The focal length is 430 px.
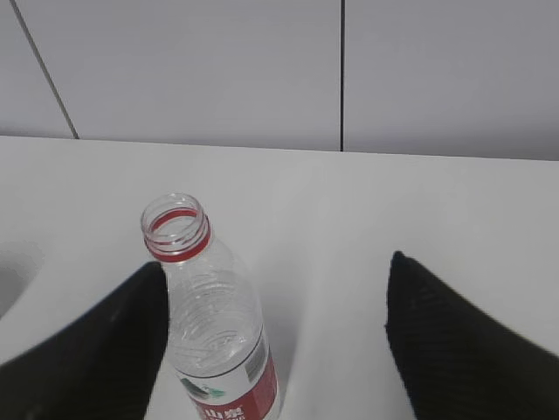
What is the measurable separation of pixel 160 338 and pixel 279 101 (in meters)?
0.490

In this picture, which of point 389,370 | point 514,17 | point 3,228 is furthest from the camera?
point 3,228

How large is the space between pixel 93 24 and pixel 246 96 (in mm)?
211

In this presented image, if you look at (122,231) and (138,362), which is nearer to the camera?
(138,362)

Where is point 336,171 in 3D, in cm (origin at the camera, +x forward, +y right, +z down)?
(55.4, 7.2, -3.0)

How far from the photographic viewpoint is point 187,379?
0.830ft

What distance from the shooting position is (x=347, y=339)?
0.384 metres

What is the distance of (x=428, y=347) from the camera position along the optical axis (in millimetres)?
97

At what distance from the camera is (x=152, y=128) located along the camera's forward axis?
64.9cm

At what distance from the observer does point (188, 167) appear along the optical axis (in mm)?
589

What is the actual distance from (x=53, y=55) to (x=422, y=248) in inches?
21.30

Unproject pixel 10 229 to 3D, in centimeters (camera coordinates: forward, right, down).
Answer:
(53.1, -33.4, 4.4)

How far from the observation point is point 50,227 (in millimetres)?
529

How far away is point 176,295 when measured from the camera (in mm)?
214

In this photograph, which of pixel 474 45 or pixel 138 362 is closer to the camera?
pixel 138 362

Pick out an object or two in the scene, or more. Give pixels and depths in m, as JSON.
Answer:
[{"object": "bottle", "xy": [214, 316], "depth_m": 0.230}]

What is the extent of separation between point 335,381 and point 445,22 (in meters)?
0.380

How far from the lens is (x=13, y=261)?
0.493m
